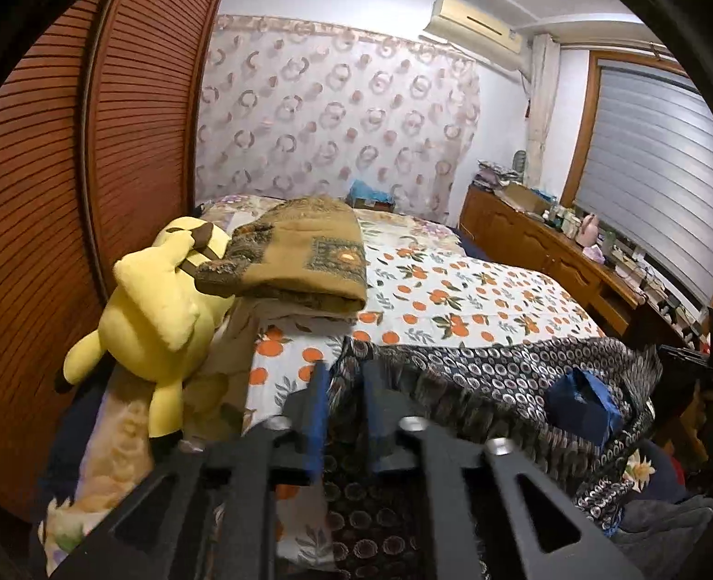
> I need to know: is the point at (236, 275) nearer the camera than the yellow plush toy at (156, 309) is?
yes
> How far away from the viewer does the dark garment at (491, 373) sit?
10.8 inches
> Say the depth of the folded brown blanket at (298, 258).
12.4 inches
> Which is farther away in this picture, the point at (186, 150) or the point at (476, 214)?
the point at (476, 214)
